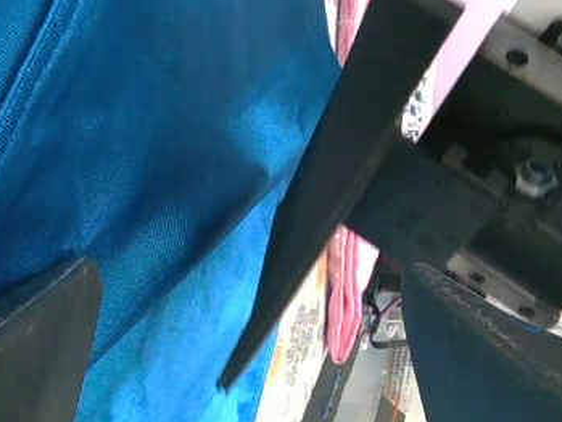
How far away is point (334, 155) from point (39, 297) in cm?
8.8

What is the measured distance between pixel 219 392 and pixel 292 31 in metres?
0.151

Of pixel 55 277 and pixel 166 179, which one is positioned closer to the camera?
pixel 55 277

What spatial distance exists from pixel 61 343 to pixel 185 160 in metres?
0.080

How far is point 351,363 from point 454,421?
58.6cm

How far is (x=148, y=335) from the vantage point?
0.192 metres

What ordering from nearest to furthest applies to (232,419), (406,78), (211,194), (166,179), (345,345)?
(406,78) < (166,179) < (211,194) < (232,419) < (345,345)

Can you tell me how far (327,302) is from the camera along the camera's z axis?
48.2 centimetres

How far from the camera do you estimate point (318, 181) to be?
0.572ft

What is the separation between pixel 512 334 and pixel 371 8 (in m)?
0.091

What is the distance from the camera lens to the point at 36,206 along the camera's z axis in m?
0.130

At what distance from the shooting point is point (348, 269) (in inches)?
18.25

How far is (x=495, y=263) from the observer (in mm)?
215

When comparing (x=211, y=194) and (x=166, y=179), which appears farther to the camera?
(x=211, y=194)

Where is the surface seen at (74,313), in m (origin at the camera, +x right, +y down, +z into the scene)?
(-0.044, 0.022, 0.134)

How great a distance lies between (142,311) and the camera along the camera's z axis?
0.182 metres

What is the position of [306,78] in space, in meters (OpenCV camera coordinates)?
(0.011, -0.056, 0.269)

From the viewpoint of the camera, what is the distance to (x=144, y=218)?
17.4 cm

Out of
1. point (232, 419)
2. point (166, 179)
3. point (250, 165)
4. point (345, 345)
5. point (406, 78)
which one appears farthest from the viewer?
point (345, 345)

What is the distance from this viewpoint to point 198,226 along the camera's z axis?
0.685 ft

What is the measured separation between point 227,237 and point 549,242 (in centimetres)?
11.1

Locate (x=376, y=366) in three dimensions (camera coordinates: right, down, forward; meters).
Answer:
(0.140, 0.231, 0.952)

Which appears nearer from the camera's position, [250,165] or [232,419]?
[250,165]
